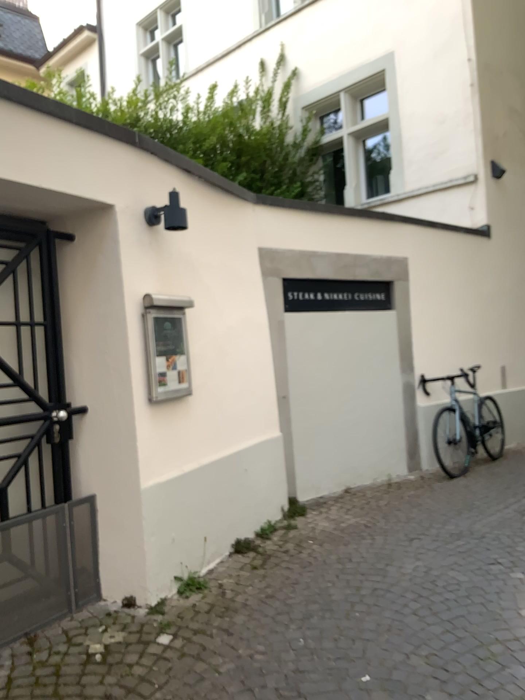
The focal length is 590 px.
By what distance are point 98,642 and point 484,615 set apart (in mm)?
1836

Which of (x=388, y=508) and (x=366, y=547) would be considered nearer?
(x=366, y=547)

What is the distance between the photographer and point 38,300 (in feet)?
10.3

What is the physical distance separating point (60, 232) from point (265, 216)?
6.26 ft

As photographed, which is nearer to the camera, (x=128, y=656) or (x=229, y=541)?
(x=128, y=656)

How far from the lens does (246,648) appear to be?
268 cm

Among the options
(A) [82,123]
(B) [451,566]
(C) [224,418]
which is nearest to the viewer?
(A) [82,123]

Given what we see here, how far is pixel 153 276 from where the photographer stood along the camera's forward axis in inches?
130

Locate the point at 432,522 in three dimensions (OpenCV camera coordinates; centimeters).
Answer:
(120, 124, 418)

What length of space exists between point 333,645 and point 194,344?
6.11 feet

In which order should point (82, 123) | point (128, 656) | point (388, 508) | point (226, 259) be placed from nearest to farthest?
point (128, 656) < point (82, 123) < point (226, 259) < point (388, 508)

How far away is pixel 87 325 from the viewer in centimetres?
320

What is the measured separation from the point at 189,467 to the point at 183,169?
188cm

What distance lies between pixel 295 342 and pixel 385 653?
2.80 meters

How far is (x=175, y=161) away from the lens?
146 inches

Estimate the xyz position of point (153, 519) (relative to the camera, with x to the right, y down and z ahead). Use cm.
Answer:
(-58, 91, 311)

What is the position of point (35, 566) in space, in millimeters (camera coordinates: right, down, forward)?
(-1135, 1085, 2932)

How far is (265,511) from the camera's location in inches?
172

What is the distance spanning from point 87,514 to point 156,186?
73.8 inches

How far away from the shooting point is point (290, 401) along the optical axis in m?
4.92

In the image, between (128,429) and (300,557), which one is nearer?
(128,429)

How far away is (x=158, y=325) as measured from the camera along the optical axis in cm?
327

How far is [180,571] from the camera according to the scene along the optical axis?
3.30 meters
